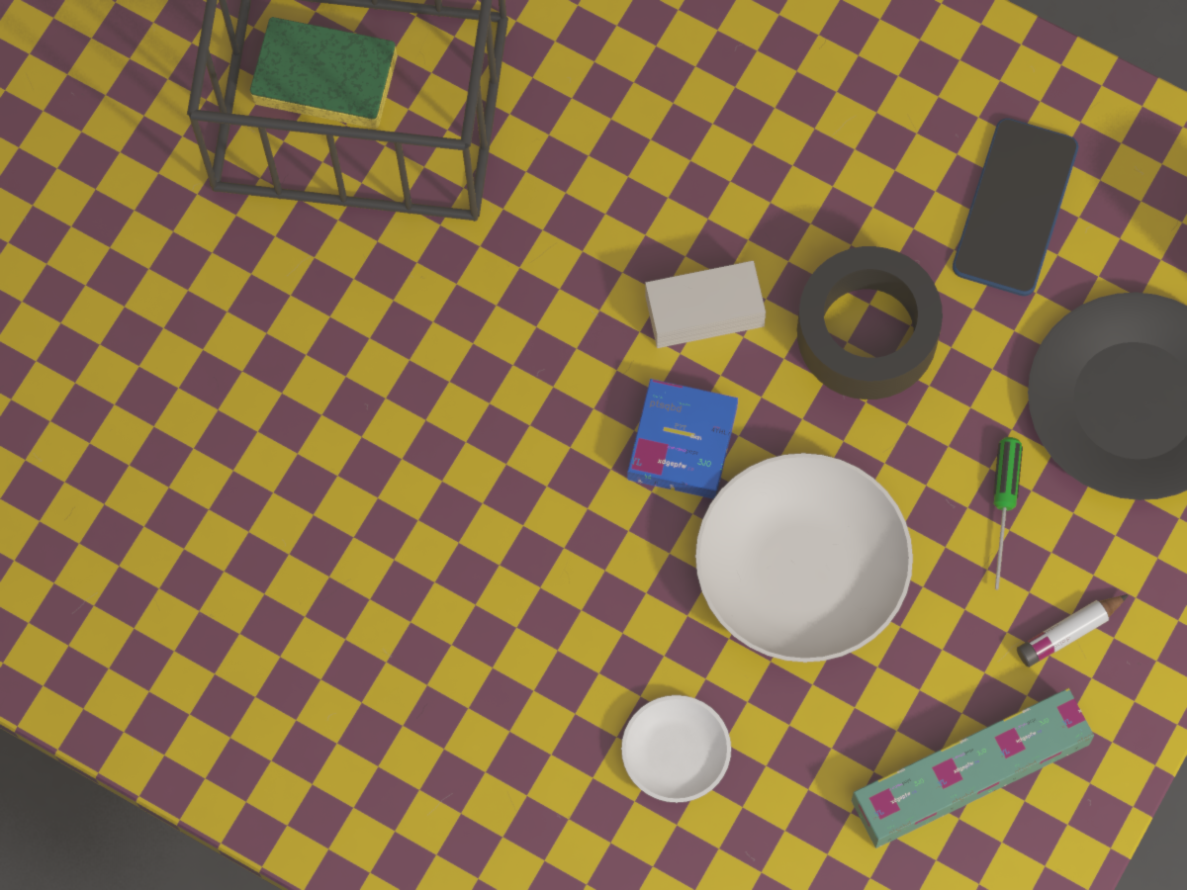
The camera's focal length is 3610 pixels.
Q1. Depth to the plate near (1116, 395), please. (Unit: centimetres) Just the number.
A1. 294

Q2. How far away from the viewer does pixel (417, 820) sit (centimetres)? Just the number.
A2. 285

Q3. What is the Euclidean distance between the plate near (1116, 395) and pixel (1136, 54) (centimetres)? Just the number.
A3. 113

